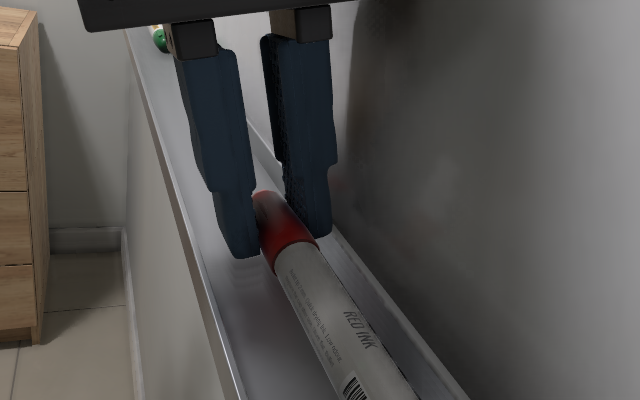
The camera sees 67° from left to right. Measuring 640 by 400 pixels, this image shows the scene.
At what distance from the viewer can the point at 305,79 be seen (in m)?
0.161

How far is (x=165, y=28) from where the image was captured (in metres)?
0.157

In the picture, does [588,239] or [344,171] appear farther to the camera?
[344,171]

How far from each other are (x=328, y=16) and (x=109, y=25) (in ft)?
0.216

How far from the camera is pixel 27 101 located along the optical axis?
3.610ft

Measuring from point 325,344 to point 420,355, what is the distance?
0.037 metres

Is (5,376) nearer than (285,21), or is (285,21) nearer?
(285,21)

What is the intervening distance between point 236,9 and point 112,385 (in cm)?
133.8

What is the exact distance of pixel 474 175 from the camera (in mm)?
136

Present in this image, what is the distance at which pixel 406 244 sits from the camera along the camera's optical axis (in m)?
0.166

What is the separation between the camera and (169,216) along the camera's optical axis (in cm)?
75.3

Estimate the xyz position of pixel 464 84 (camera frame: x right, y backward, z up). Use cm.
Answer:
(4.2, -14.0, 3.3)

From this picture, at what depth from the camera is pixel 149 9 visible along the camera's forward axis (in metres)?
0.128

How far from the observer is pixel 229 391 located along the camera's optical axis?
0.444 ft

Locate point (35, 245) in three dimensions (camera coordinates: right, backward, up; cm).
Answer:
(-72.7, -123.6, -11.6)

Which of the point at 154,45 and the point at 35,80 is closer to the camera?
the point at 154,45

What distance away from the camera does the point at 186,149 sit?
29.0 cm

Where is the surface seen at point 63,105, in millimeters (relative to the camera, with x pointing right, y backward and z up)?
(-780, -1471, 287)

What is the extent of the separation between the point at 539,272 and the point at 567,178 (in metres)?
0.024

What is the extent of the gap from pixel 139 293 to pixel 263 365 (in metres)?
1.192

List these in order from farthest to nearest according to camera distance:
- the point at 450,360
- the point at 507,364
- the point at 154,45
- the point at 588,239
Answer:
the point at 154,45, the point at 450,360, the point at 507,364, the point at 588,239

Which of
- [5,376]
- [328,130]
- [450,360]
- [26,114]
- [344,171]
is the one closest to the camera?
[450,360]

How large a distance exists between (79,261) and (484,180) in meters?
1.777
